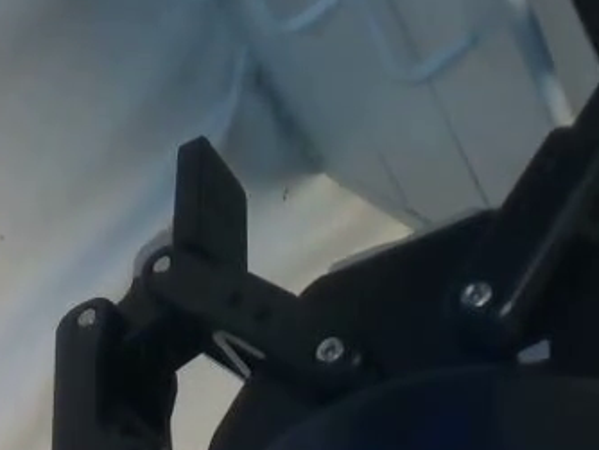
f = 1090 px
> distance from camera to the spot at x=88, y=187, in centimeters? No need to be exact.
51 centimeters
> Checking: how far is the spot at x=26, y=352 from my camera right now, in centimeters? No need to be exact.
52 centimeters
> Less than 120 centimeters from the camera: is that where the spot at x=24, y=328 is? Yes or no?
yes
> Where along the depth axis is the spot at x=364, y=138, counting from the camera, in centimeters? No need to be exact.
47 centimeters
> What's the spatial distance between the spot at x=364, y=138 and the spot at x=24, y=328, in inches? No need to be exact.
7 inches
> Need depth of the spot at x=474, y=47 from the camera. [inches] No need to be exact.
13 inches
